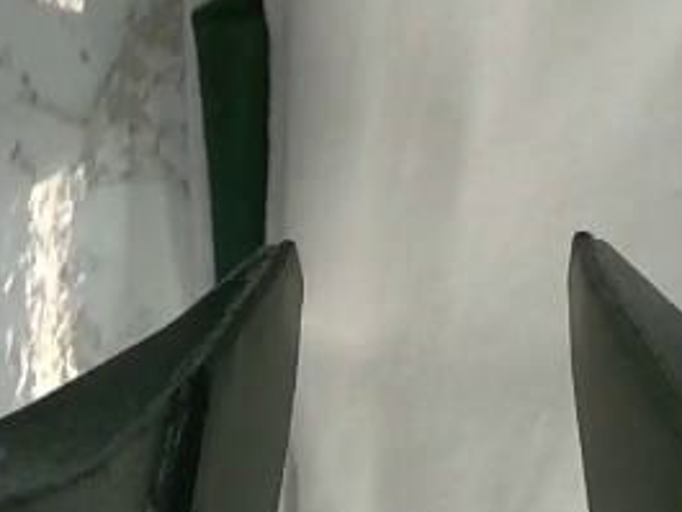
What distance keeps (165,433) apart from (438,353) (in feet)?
0.401

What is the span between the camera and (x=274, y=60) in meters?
0.166

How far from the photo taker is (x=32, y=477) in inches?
2.78

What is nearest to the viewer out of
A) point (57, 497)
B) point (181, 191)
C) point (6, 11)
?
point (57, 497)

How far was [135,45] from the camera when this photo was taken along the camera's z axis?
0.574 feet

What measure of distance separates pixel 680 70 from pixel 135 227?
11.7cm

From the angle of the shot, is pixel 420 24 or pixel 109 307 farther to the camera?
pixel 109 307

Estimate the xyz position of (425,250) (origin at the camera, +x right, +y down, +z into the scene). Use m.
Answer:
(0.016, -0.001, 0.191)

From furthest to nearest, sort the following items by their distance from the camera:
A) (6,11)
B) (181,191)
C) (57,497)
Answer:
(181,191)
(6,11)
(57,497)

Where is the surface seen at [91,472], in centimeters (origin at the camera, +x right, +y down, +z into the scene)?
(-1.6, 1.4, 7.1)

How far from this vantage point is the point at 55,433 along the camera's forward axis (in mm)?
84

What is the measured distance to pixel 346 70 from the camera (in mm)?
165

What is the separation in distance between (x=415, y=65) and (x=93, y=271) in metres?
0.068

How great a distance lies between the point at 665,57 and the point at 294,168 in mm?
87

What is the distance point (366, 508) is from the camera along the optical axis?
0.640ft

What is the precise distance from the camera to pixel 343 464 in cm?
19.3

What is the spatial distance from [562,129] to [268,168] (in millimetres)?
61

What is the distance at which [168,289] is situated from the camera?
0.639 feet

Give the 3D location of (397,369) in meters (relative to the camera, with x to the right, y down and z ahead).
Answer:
(0.011, 0.022, 0.199)

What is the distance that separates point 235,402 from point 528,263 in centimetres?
11.2

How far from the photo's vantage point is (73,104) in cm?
17.3

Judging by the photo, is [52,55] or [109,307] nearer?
[52,55]

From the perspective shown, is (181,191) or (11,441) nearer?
(11,441)
